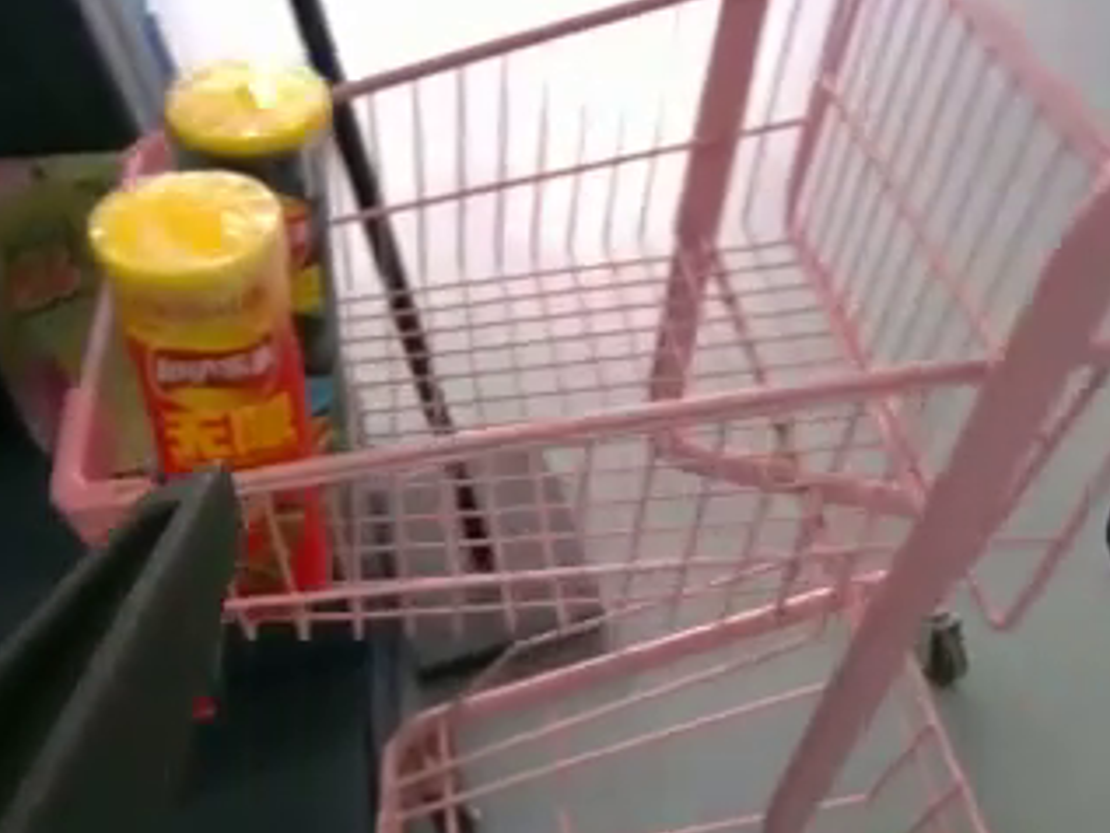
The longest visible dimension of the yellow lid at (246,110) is 6.8cm.
